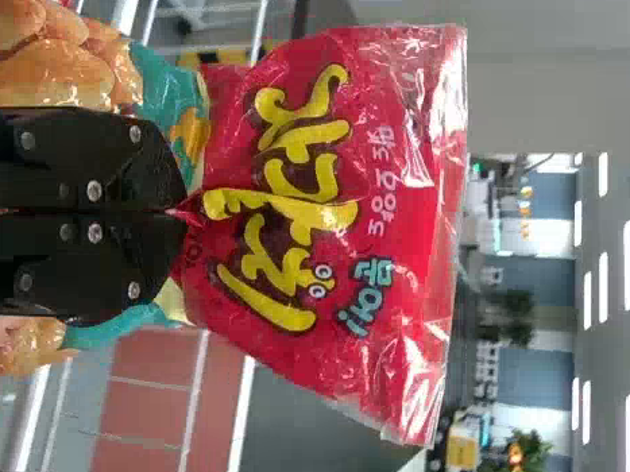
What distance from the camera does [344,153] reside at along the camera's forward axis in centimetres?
16.2

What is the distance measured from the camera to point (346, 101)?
16.6 cm

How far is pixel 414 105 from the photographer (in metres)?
0.16

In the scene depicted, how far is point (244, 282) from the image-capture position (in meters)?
0.17

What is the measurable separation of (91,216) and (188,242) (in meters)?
0.04

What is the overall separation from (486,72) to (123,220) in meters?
1.59

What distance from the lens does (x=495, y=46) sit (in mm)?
1457

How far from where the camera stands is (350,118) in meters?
0.16

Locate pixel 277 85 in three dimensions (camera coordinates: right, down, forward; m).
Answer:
(-0.013, -0.052, 0.183)

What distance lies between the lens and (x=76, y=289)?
0.13 m

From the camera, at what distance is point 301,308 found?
159 millimetres

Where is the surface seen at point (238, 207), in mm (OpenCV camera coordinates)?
(-23, -9, 167)

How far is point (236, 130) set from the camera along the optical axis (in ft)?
0.62

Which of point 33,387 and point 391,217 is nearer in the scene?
point 391,217

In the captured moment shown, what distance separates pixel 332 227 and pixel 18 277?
7.8 cm

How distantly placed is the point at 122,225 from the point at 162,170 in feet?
0.08

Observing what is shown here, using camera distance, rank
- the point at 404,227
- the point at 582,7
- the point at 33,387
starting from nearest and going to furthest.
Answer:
the point at 404,227 → the point at 33,387 → the point at 582,7

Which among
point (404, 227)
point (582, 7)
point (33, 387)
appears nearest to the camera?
point (404, 227)

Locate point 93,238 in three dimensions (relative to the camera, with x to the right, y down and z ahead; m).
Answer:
(-0.055, 0.000, 0.137)

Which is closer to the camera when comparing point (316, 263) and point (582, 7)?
point (316, 263)

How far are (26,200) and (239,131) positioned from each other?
83mm

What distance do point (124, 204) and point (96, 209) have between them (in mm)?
11

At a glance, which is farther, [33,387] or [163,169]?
[33,387]
